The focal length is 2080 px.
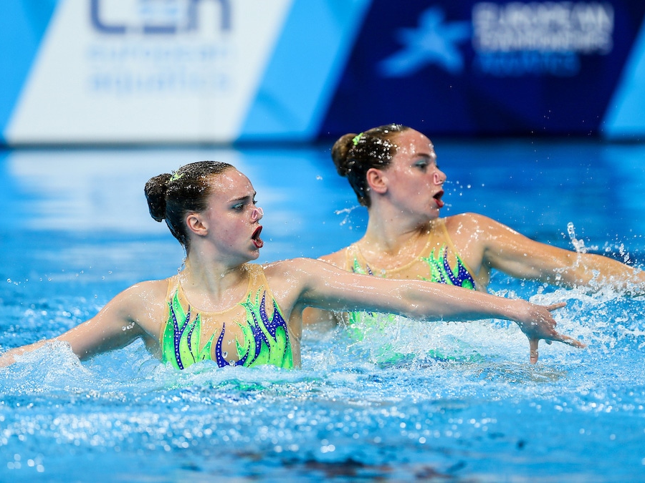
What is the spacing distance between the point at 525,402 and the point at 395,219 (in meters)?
2.20

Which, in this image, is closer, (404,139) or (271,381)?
(271,381)

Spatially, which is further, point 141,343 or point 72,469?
point 141,343

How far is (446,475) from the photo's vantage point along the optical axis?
18.5 ft

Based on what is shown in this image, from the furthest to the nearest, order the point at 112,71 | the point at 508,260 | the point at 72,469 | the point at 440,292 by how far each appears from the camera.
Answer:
the point at 112,71
the point at 508,260
the point at 440,292
the point at 72,469

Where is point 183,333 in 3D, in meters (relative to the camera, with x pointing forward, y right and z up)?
(7.40, -0.50, -0.33)

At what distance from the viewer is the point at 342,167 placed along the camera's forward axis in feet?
30.3

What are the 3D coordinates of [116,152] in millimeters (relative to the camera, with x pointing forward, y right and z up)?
(26495, -2623, 1131)

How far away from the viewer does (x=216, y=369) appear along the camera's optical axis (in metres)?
7.29

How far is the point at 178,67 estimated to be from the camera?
26034 mm

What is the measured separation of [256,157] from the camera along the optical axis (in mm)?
24774

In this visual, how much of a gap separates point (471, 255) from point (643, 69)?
18.0 m

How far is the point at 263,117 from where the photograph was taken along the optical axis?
27.2 metres

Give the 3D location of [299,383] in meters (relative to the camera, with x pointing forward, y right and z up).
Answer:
(7.26, -0.08, -0.50)

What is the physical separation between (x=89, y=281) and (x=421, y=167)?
4.15 metres

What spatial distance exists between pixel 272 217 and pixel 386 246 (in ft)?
23.9

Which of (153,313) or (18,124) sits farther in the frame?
(18,124)

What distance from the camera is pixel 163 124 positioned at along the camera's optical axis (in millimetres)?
26661

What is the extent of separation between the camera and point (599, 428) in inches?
252

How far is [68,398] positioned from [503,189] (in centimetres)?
1221

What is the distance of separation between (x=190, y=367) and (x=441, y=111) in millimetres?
20207

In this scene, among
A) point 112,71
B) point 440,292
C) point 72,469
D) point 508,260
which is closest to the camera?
point 72,469

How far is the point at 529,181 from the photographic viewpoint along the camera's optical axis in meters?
20.5
